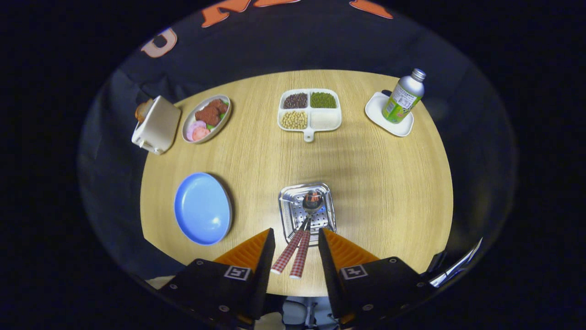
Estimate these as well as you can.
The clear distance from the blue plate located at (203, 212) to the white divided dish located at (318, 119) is 208 mm.
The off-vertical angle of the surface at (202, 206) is 87°.
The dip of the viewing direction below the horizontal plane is 71°.
